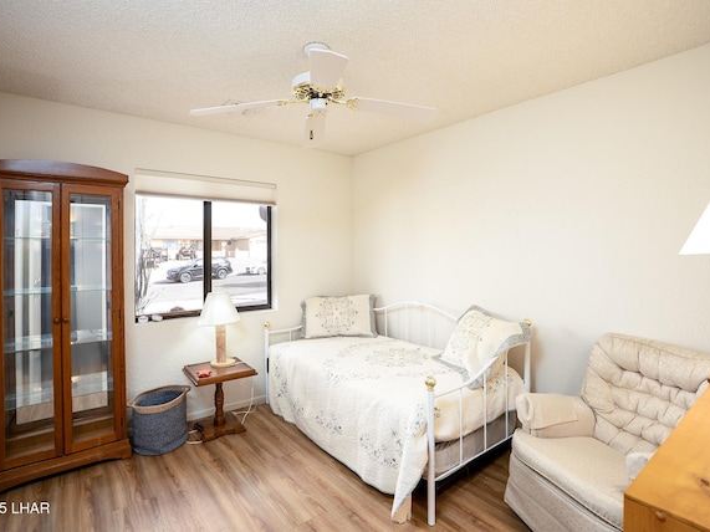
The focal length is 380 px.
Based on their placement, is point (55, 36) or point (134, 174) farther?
point (134, 174)

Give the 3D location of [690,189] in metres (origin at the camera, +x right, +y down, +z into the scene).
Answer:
(1.80, -0.41, 2.00)

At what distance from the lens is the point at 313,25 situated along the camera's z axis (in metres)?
1.73

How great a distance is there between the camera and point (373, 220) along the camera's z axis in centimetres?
397

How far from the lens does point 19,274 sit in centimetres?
234

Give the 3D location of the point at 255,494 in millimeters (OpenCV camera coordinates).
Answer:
(-587, 1349, 2234)

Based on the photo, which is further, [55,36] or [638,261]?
[638,261]

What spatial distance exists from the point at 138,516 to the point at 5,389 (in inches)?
44.4

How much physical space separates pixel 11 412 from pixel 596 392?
346cm

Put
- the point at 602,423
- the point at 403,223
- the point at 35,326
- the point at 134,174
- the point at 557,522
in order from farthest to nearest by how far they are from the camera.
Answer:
the point at 403,223 → the point at 134,174 → the point at 35,326 → the point at 602,423 → the point at 557,522

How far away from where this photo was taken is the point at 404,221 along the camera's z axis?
143 inches

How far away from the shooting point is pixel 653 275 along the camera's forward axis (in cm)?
213

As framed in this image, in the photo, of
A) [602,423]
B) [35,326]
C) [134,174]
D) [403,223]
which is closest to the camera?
[602,423]

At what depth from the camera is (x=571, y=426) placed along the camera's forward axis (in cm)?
199

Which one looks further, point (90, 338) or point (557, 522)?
point (90, 338)

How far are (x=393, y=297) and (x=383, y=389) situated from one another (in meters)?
1.55

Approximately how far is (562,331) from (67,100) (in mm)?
3701

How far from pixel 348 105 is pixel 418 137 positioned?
5.54ft

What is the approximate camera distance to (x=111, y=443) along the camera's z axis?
2.58 meters

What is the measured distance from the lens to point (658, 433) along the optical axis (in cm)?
181

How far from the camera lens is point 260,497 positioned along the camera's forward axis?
2198 mm

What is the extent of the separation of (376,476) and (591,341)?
158 centimetres

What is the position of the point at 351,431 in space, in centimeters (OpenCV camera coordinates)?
(-2, 105, 239)
